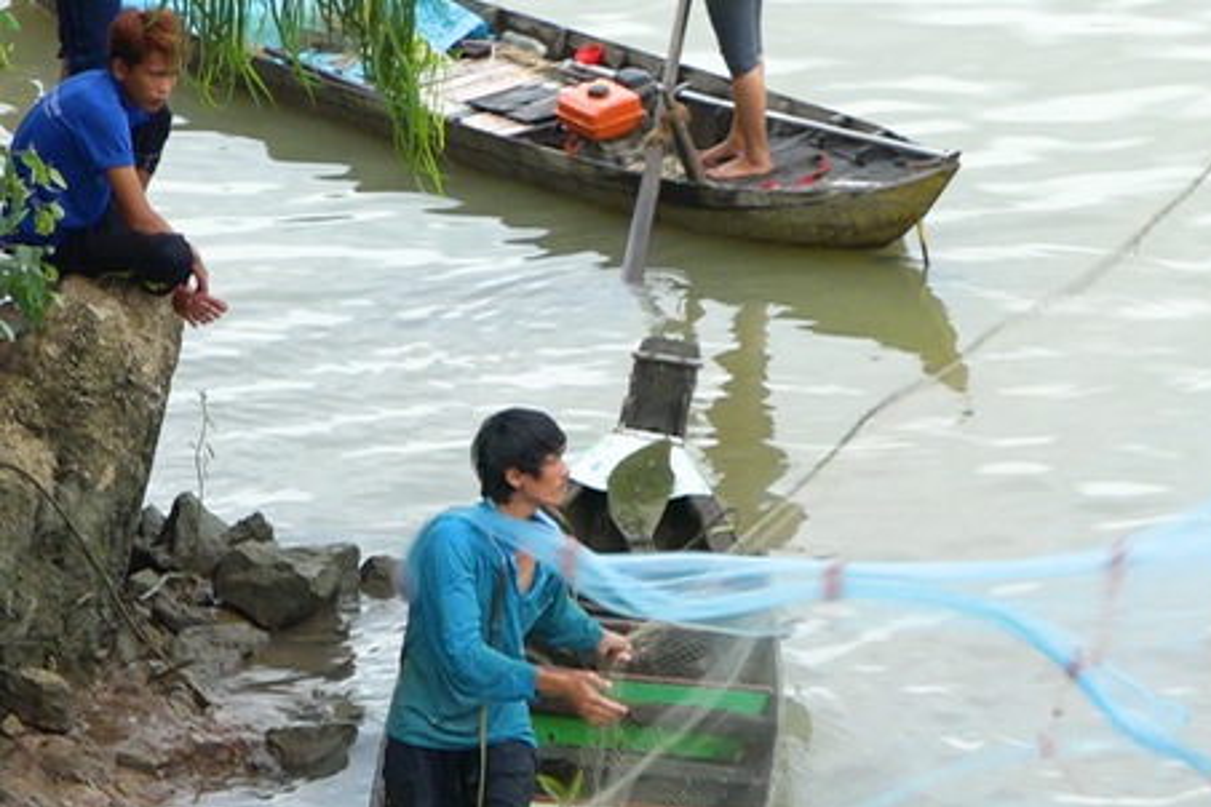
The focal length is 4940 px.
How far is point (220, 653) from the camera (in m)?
16.55
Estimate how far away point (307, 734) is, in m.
15.55
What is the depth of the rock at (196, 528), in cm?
1731.2
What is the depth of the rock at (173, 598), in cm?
1679.7
